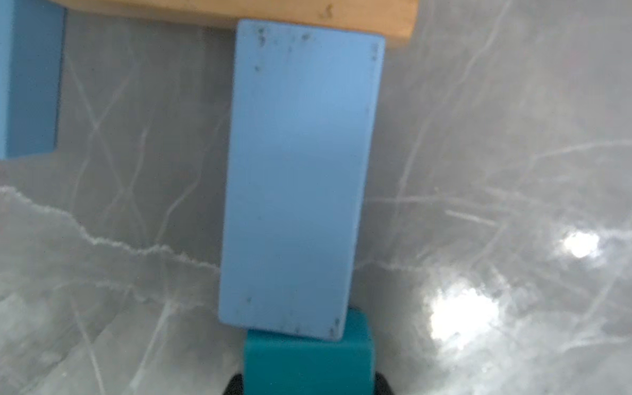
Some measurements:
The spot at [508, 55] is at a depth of 8.0 centimeters.
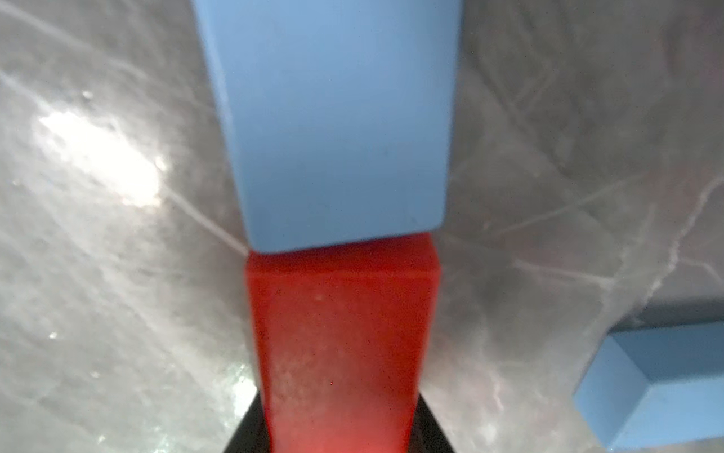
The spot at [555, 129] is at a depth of 6.8 centimeters.
